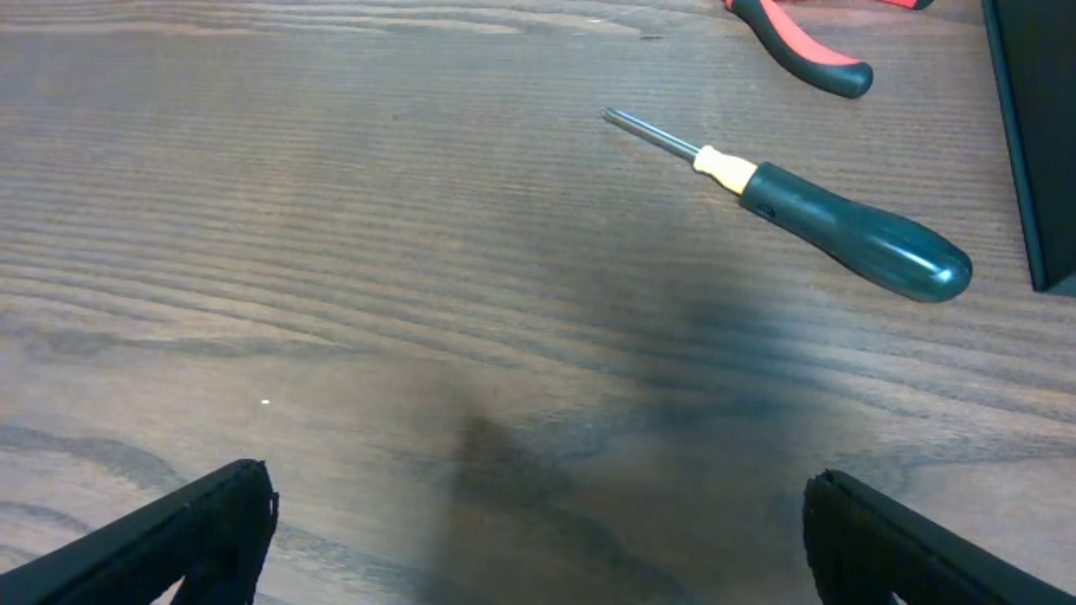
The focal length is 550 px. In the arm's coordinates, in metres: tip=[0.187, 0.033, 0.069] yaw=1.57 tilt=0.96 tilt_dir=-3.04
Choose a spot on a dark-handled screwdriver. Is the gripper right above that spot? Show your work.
Dark-handled screwdriver: at (880, 242)
Where the gripper would land: (573, 541)
Gap right in the image ≈ 0.105 m
Gap up in the image ≈ 0.090 m
Image right, in the arm's axes = (cos(yaw), sin(yaw)) = (cos(1.57), sin(1.57)) = (0.001, 1.000)
Image up, in the arm's axes = (-sin(yaw), cos(yaw)) = (-1.000, 0.001)
Move = gap right × image right + gap up × image up = 0.105 × (0.001, 1.000) + 0.090 × (-1.000, 0.001) = (-0.090, 0.105) m
Goal = tip + move = (0.187, 0.033) + (-0.090, 0.105) = (0.097, 0.138) m
Distance to move = √((-0.090)² + 0.105²) = 0.138 m
Lined up (within 0.02 m)? 0.138 ≥ 0.02, so no
